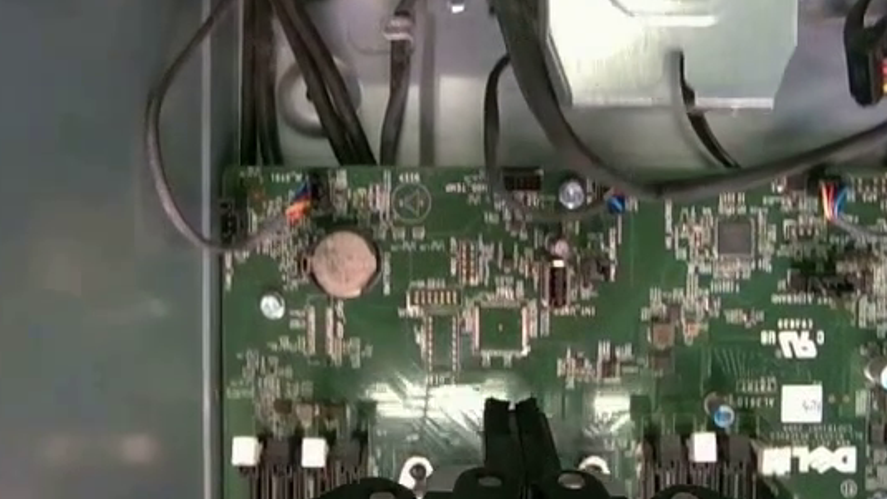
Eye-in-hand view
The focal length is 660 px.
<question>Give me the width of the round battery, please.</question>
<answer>around 2 centimeters</answer>
